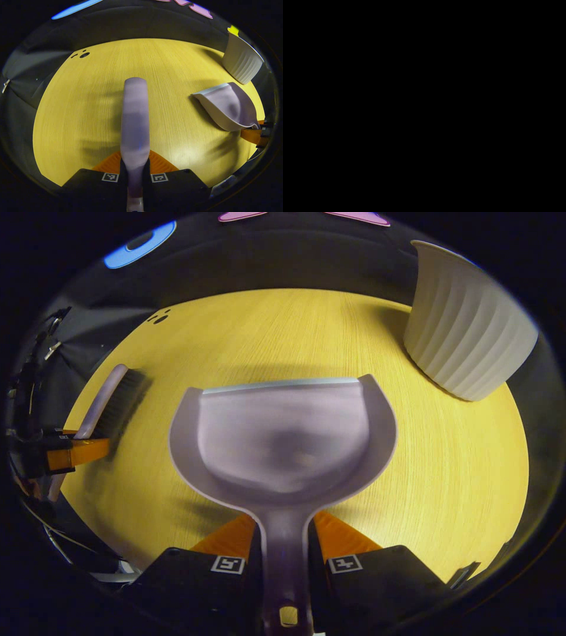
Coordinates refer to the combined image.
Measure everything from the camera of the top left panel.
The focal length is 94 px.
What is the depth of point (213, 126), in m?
0.174
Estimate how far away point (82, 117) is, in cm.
21.3
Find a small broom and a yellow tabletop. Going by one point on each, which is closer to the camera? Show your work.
Small broom: at (134, 117), depth ≈ 11.8 cm
Yellow tabletop: at (84, 111), depth ≈ 21.9 cm
Depths: 11.8 < 21.9
Closer to the camera: small broom
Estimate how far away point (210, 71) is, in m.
0.256
